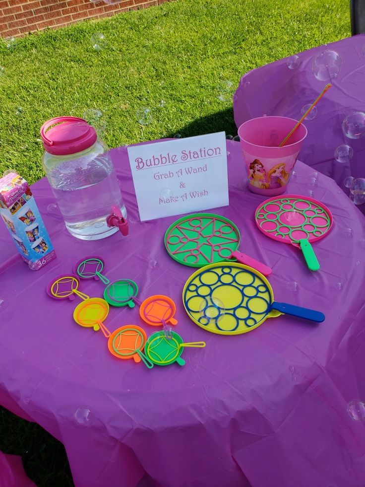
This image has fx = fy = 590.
[request] How wide should I open the fingers to get around the white sign card at x=179, y=175? (Unit: m)
[reply] ~0.27 m
[request] Going by actual dimensions, which is the bigger object here, the pink lid on jar at x=67, y=135 or the pink princess cup at x=270, y=153?
[reply] The pink princess cup
